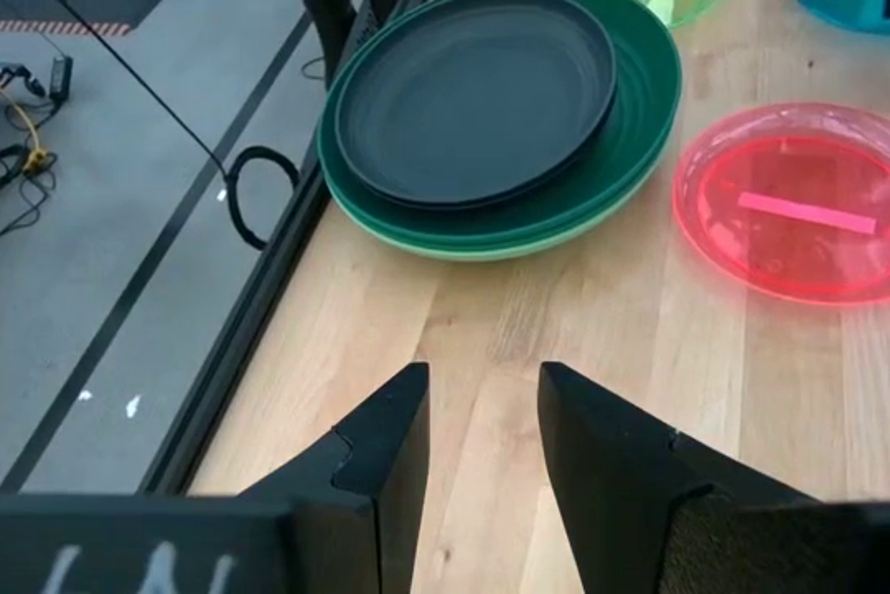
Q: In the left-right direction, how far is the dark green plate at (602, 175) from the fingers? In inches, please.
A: Just about 3.6 in to the right.
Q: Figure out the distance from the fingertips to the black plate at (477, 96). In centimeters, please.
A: It's 32.4 cm.
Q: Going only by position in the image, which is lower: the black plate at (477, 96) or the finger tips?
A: The finger tips are lower in the image.
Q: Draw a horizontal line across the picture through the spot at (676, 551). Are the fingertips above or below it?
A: In the picture, the fingertips are above the spot at (676, 551).
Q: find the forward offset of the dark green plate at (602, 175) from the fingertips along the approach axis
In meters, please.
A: 0.240 m more.
